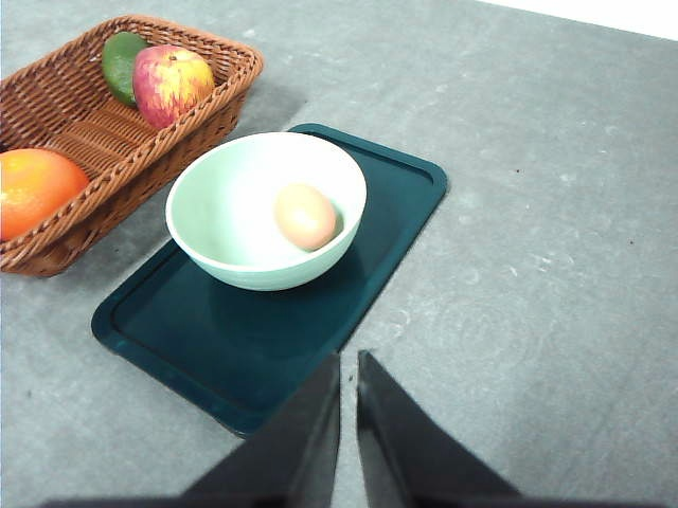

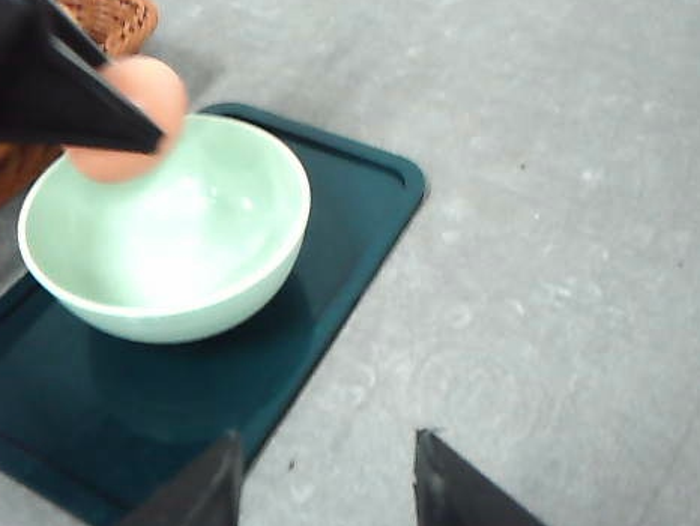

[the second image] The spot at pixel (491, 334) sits three hundred forty-six millimetres from the camera.
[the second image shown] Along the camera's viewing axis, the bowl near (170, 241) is three hundred sixty-two millimetres out.
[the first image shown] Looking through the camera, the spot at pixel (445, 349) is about three hundred fifteen millimetres away.
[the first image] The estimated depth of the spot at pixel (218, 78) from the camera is four hundred seventy-two millimetres.
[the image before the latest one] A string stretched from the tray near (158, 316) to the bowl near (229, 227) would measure eighty-one millimetres.
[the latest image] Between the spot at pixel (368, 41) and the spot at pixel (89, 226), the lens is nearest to the spot at pixel (89, 226).
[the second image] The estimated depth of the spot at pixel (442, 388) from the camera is three hundred twenty-five millimetres.
